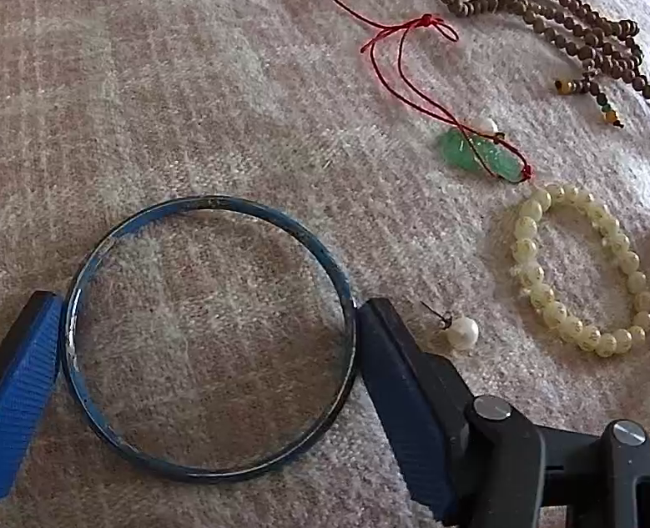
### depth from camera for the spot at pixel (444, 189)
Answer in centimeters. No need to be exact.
Approximately 16 cm.

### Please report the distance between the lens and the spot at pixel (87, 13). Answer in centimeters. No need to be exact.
I'd say 15 cm.

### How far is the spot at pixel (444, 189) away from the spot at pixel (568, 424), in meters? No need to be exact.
I'd say 0.08 m.

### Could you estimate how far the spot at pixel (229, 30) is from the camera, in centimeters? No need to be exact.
Somewhere near 16 cm.

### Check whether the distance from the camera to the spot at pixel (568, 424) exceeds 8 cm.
yes

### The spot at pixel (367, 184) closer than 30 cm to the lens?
yes

